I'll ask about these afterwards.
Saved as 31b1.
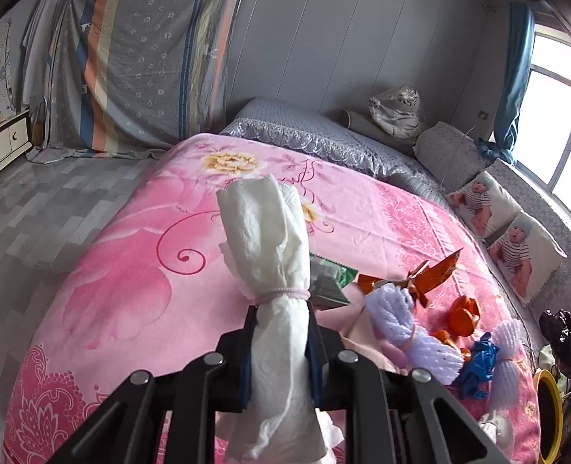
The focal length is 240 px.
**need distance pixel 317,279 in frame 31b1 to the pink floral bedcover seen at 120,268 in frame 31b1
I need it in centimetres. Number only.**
18.8

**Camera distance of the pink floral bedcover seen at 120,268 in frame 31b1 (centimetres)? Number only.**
19.5

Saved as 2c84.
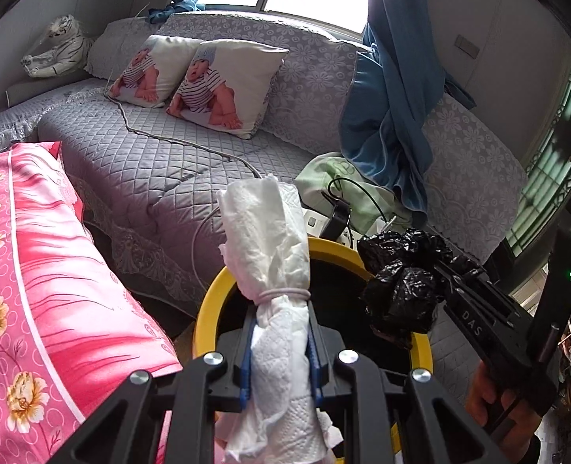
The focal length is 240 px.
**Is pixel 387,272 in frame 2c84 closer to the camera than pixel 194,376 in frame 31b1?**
no

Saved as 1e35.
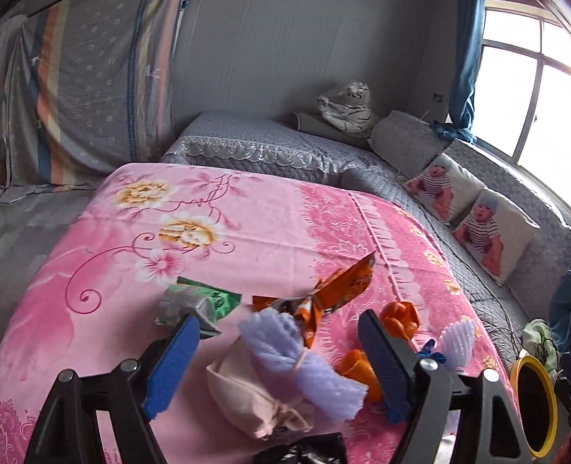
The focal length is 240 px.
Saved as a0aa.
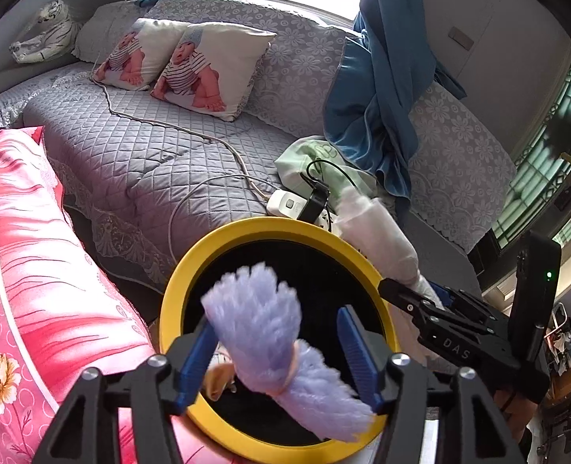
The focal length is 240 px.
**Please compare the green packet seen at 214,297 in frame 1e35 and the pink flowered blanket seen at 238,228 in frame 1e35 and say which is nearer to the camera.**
green packet

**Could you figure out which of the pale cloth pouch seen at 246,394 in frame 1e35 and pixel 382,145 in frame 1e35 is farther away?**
pixel 382,145 in frame 1e35

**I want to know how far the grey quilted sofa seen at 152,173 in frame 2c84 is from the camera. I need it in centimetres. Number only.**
46.4

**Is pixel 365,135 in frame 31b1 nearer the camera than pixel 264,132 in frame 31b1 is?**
no

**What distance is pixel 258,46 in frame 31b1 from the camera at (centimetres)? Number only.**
160.6

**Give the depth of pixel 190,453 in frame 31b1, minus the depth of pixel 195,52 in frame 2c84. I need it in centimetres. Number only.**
-72.9

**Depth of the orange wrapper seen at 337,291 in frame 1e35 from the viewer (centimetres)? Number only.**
24.1

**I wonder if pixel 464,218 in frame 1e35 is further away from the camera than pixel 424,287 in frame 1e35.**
yes

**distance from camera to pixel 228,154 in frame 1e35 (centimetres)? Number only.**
118.7

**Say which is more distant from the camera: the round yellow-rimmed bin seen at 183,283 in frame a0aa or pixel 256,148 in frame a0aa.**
pixel 256,148 in frame a0aa

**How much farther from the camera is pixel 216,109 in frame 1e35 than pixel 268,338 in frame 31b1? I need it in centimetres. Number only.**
179.8

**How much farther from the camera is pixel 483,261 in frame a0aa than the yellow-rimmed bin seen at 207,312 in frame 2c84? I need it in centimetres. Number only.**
73.4

